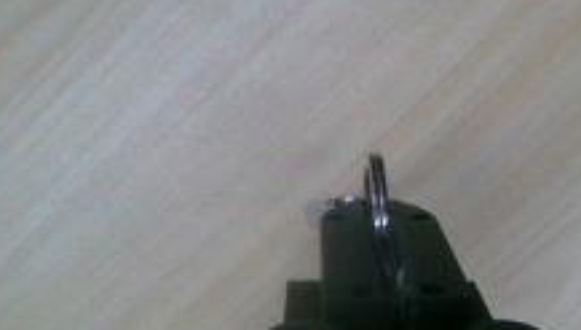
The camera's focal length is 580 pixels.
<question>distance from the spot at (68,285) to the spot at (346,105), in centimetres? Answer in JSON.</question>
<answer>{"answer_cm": 10.3}</answer>
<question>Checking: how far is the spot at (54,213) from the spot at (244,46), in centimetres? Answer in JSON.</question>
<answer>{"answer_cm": 7.7}</answer>
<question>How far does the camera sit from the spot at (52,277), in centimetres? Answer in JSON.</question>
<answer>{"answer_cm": 18.0}</answer>
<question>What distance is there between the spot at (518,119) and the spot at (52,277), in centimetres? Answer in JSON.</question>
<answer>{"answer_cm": 15.5}</answer>
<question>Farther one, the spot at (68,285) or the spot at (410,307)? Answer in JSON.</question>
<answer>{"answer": "spot at (68,285)"}</answer>
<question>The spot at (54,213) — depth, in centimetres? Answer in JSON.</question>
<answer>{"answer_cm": 18.0}</answer>
